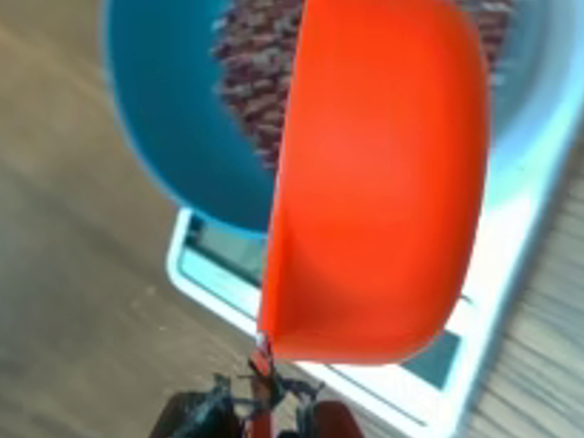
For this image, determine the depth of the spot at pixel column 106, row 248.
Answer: 478 mm.
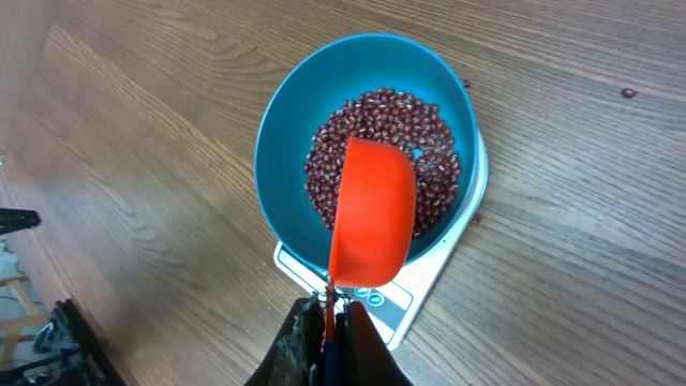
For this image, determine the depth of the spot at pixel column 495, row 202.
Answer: 286 mm.
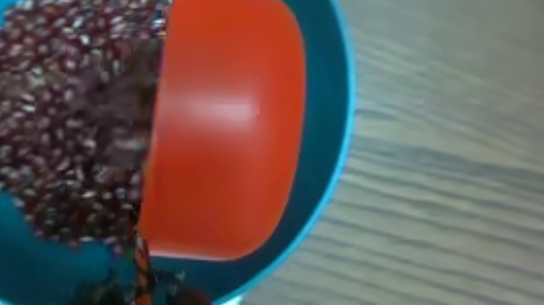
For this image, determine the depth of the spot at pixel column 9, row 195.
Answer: 264 mm.
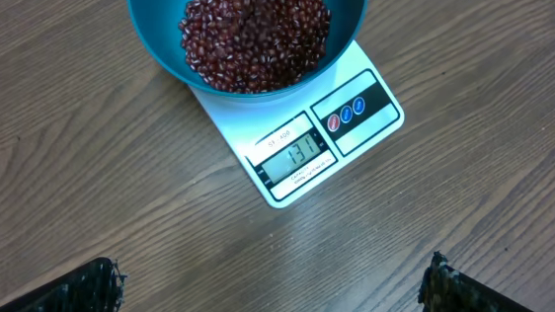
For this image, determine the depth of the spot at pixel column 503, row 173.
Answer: 310 mm.
